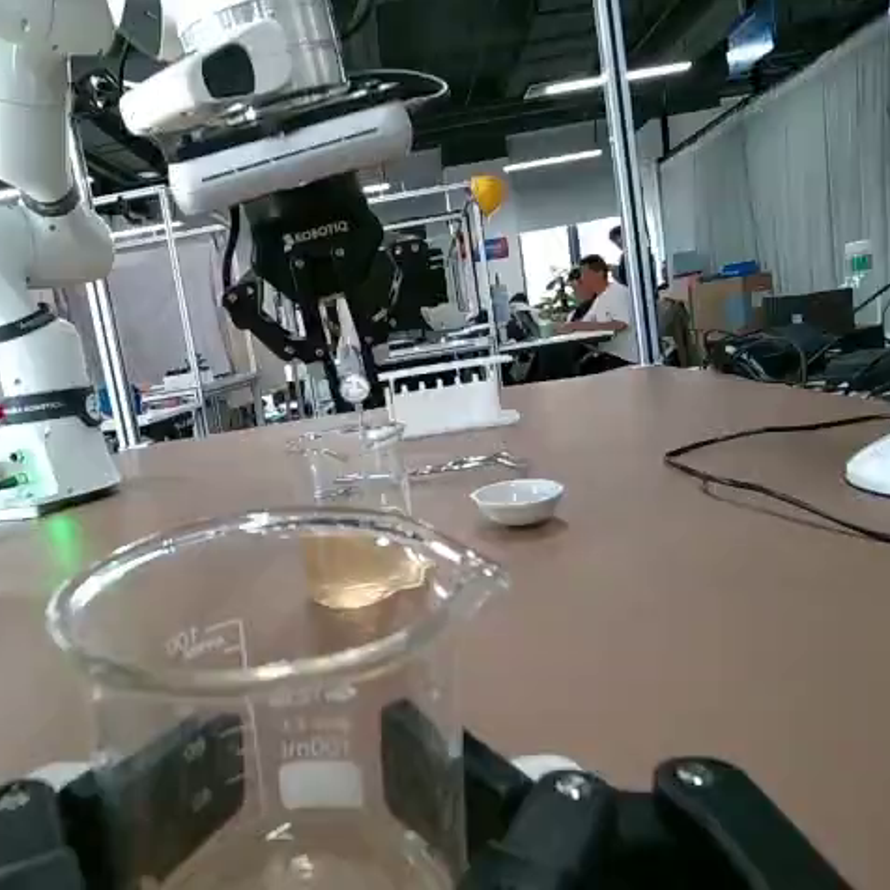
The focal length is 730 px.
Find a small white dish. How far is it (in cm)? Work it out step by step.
Location: (522, 502)
Opposite edges: (473, 502), (558, 502)
Size in the image = 558 − 473 = 85 px
True size ≈ 6.0 cm
Depth = focal length × true size ÷ size in the image = 730 × 6.0 ÷ 85 = 51.5 cm
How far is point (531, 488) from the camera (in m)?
0.555
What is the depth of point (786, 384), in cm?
104.0
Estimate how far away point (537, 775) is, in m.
0.109
